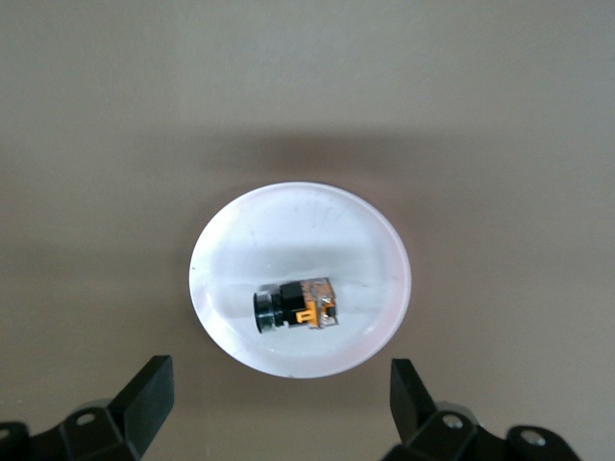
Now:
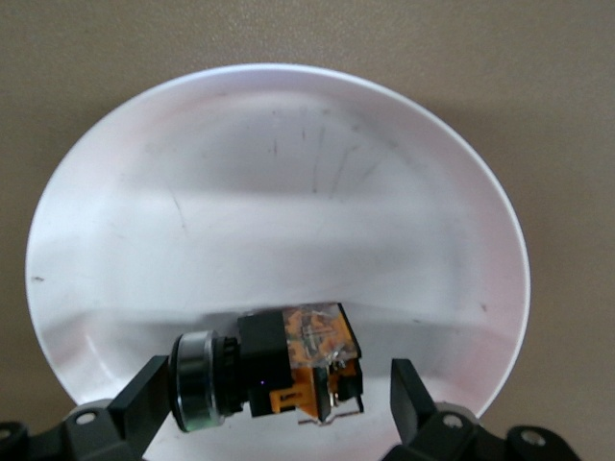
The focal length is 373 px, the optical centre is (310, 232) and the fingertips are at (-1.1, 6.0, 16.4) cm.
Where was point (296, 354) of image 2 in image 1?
[306, 297]
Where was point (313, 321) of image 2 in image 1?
[314, 285]
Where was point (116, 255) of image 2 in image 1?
[223, 258]
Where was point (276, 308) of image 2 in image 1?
[297, 281]
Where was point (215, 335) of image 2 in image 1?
[271, 292]
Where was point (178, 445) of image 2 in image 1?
[248, 352]
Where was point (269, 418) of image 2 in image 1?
[296, 326]
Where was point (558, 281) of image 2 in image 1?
[429, 267]
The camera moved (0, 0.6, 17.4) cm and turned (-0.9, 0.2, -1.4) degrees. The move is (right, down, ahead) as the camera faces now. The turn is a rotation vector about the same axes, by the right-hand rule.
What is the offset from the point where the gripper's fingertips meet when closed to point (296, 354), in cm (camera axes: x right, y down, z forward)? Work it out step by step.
Match in image 1: (306, 297)
Lens distortion: small
Corrected for the turn = (306, 297) rotated by (0.9, -0.2, 1.4) degrees = (303, 291)
Parallax in y = 291 - 354 = -63 px
Pixels from centre = 291 - 232 = 59 px
Depth = (focal length * move down - pixels from centre * move ahead) / parallax = (373 * 0.6 - 59 * 17.4) / (-63) = (223.8 - 1026.6) / (-63) = -802.8 / (-63) = 12.7 cm
Right of the camera = (x - centre x) * depth / focal length = (296 - 310) * 12.7 / 373 = -0.5 cm
Down from the camera = (y - centre y) * depth / focal length = (354 - 232) * 12.7 / 373 = 4.2 cm
From the fingertips = (right, down, depth) - fingertips = (-0.5, 4.2, 12.7) - (-1.1, 6.0, 16.4) = (0.6, -1.8, -3.7) cm
Would the fingertips close on that exact spot? no
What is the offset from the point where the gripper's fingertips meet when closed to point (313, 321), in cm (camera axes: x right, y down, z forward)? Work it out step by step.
Match in image 1: (314, 285)
Lens distortion: small
Corrected for the turn = (314, 285) rotated by (0.9, -0.2, 1.4) degrees = (311, 279)
Parallax in y = 279 - 321 = -42 px
Pixels from centre = 279 - 232 = 47 px
Depth = (focal length * move down - pixels from centre * move ahead) / parallax = (373 * 0.6 - 47 * 17.4) / (-42) = (223.8 - 817.8) / (-42) = -594 / (-42) = 14.1 cm
Right of the camera = (x - centre x) * depth / focal length = (313 - 310) * 14.1 / 373 = 0.1 cm
Down from the camera = (y - centre y) * depth / focal length = (321 - 232) * 14.1 / 373 = 3.4 cm
From the fingertips = (right, down, depth) - fingertips = (0.1, 3.4, 14.1) - (-1.1, 6.0, 16.4) = (1.2, -2.6, -2.3) cm
Would the fingertips close on that exact spot? no
